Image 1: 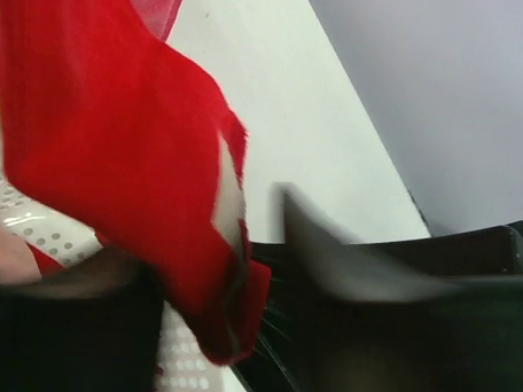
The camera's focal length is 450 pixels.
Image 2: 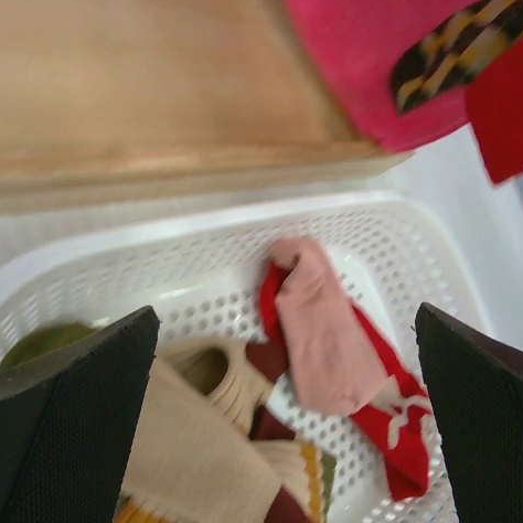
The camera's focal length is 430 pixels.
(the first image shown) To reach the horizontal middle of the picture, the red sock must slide right.
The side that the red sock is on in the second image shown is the right.
